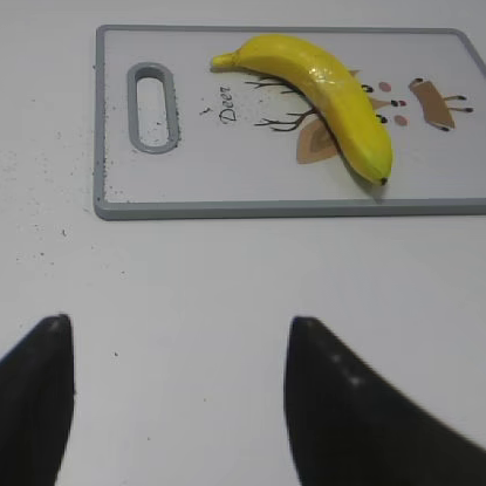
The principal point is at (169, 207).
Find the banana in the camera frame (x forward, y right, z down) and report its coordinates in millimeters.
=> 487, 98, -127
